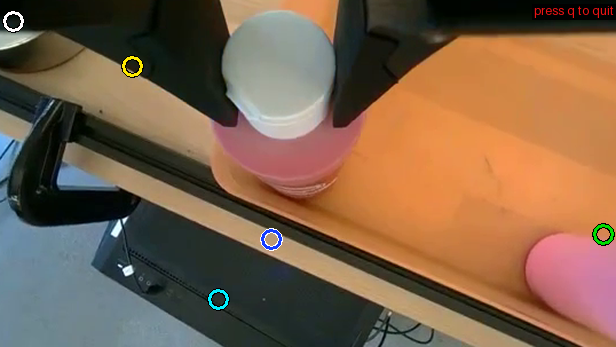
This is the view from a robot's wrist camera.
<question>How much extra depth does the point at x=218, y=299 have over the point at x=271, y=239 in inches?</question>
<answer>Roughly 14 in.</answer>
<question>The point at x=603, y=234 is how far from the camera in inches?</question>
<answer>Roughly 9 in.</answer>
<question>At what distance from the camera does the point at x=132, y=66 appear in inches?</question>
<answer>Roughly 3 in.</answer>
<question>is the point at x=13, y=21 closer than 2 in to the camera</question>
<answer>Yes.</answer>
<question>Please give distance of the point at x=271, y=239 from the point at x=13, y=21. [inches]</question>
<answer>Roughly 8 in.</answer>
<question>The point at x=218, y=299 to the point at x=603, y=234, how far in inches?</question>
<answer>Roughly 20 in.</answer>
